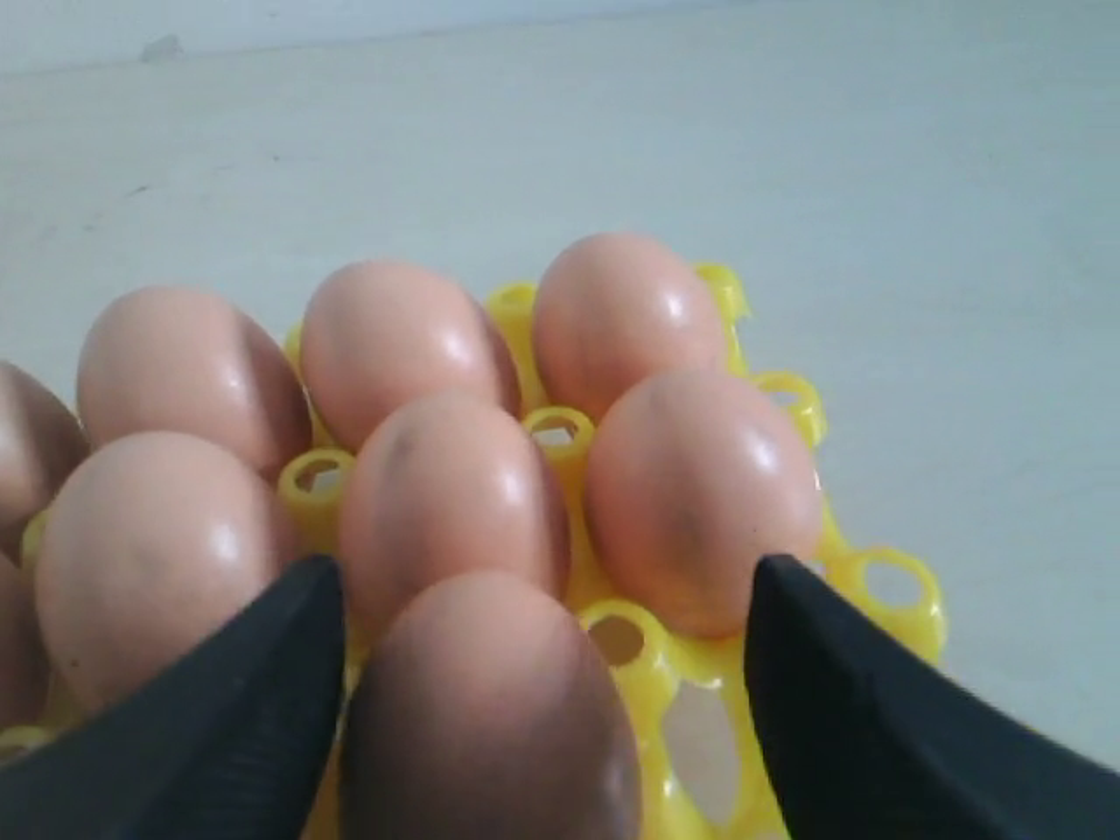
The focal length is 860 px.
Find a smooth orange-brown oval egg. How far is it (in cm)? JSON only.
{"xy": [623, 310], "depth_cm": 17.3}
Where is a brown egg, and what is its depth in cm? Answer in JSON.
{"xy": [487, 727], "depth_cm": 9.9}
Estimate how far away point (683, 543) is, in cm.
14.1
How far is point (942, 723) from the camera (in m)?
0.076
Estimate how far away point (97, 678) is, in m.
0.127
